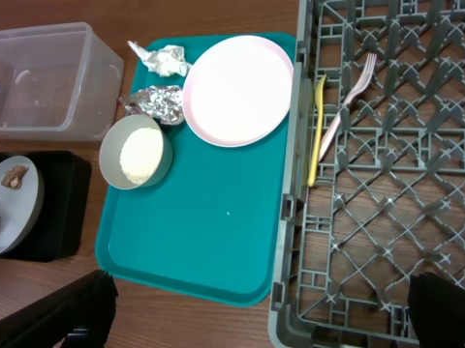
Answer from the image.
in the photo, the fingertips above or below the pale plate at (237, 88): Below.
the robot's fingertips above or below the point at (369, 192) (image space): Below.
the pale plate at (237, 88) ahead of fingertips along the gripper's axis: 442 millimeters.
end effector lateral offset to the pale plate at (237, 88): Left 41 millimeters.
